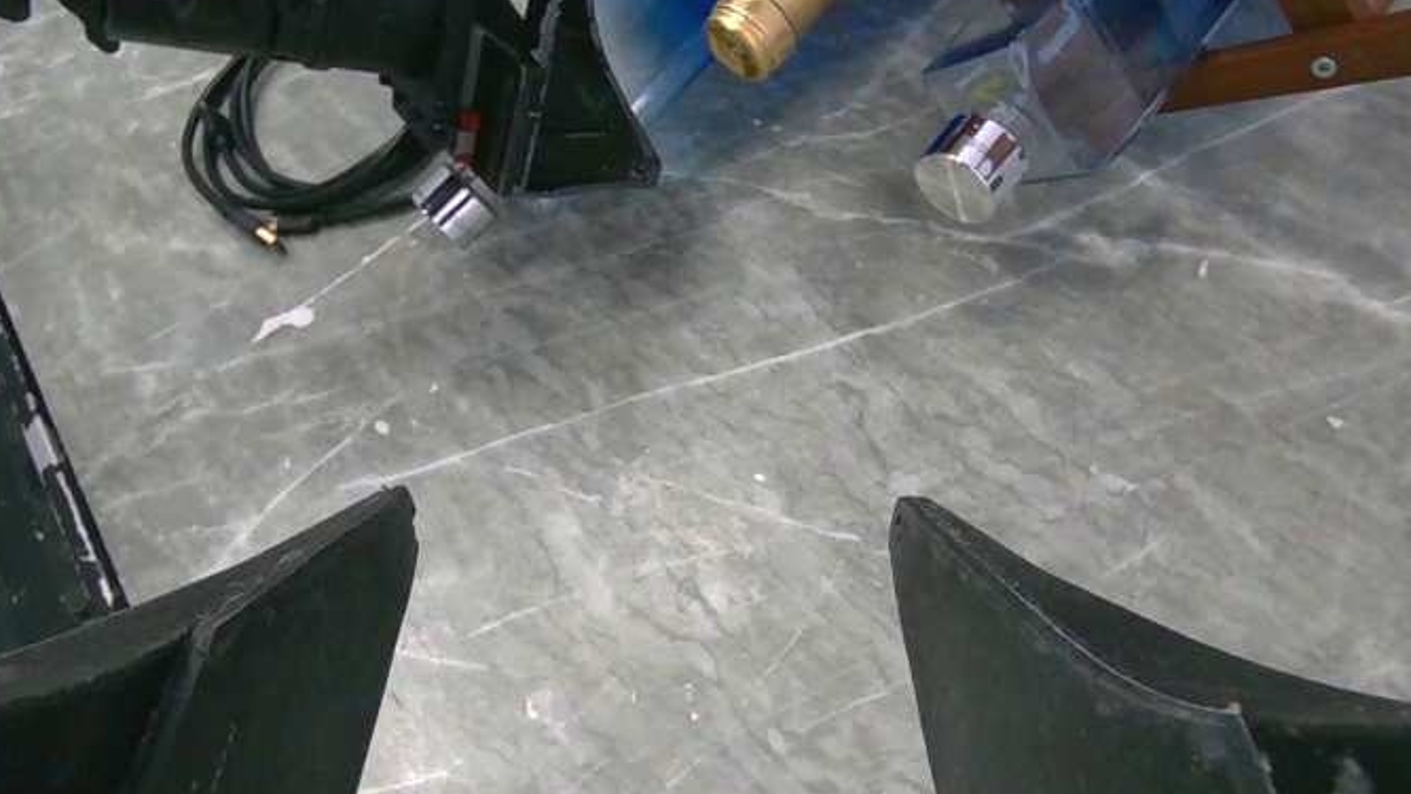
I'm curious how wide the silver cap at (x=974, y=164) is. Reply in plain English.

Close to 31mm.

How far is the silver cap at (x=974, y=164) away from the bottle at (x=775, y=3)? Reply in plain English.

That's roughly 88mm.

